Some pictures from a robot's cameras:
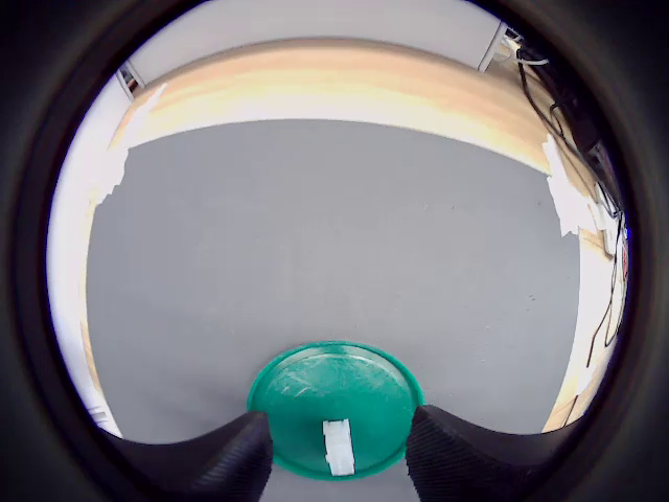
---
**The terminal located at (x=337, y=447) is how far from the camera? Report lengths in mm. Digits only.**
116

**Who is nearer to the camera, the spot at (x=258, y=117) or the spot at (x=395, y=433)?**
spot at (x=395, y=433)

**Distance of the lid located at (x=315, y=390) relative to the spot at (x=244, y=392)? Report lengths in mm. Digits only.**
38

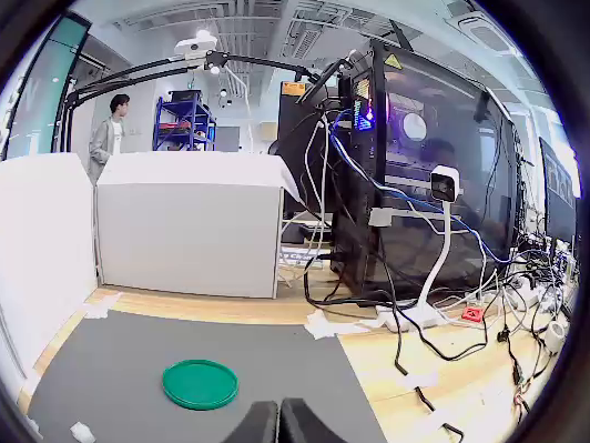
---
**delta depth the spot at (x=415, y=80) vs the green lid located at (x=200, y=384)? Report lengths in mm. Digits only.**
181

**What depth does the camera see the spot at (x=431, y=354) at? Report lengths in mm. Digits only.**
359

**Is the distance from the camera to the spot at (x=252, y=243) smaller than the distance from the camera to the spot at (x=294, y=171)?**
yes

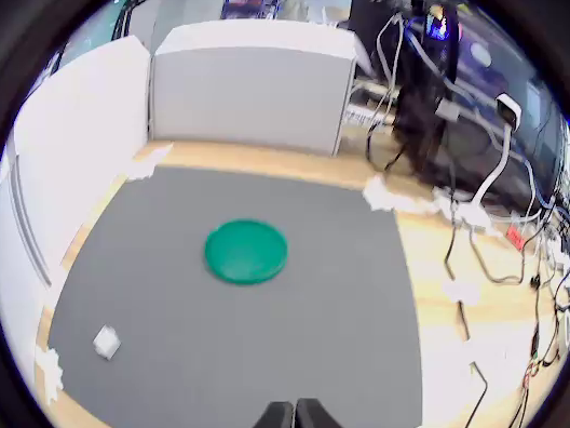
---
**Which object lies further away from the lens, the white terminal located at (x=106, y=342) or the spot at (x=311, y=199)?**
spot at (x=311, y=199)

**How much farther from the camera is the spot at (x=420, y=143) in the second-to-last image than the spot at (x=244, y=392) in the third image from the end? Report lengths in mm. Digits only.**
360

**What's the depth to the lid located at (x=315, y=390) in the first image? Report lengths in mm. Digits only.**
122

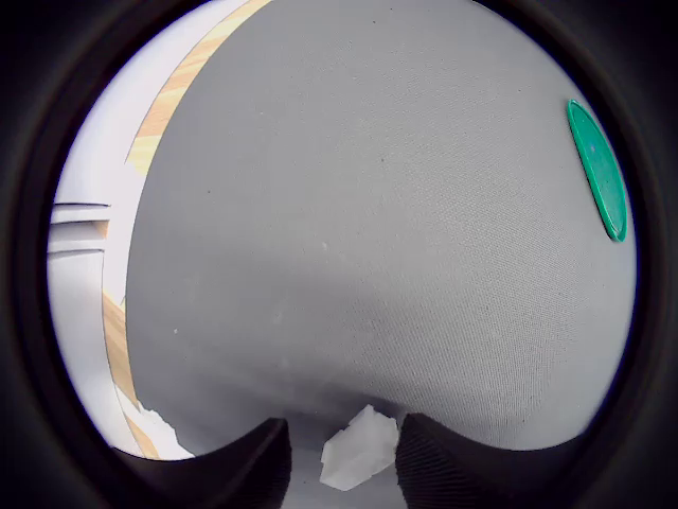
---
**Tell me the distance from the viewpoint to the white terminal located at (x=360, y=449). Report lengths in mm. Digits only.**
63

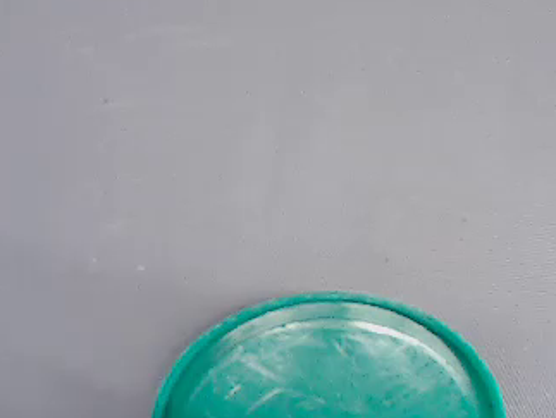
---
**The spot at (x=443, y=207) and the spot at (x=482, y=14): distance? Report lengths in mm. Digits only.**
58

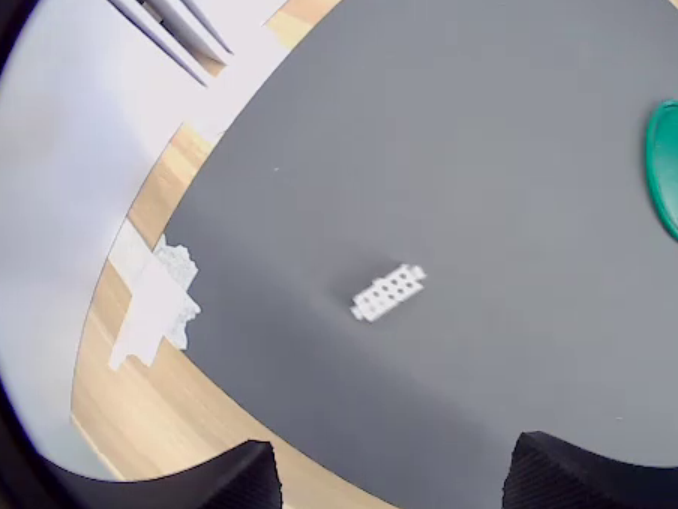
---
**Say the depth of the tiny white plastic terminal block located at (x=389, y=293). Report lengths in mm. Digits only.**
156

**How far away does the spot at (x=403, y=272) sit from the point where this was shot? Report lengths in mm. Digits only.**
156

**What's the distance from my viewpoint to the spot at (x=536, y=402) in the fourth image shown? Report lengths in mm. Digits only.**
76

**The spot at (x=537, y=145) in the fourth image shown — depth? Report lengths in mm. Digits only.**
73

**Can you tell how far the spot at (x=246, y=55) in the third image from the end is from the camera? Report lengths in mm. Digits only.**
82

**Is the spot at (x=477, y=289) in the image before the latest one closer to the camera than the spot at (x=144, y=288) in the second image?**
yes

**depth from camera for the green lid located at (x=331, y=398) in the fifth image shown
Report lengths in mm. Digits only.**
100

